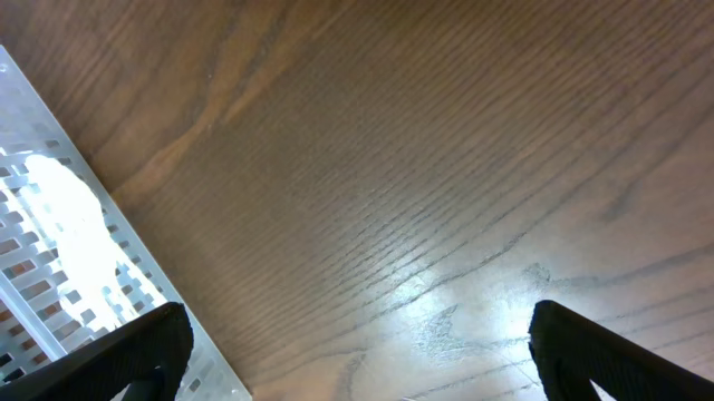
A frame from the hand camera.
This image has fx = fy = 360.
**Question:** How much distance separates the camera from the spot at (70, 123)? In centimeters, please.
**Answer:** Its depth is about 24.9 centimeters.

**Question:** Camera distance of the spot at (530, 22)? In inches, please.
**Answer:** It's 7.0 inches away.

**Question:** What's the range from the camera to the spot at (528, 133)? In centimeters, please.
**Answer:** Around 19.3 centimeters.

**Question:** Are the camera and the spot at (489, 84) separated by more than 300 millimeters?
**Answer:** no

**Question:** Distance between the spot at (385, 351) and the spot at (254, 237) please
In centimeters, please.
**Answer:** It's about 12.1 centimeters.

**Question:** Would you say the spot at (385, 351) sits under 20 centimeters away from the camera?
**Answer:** no

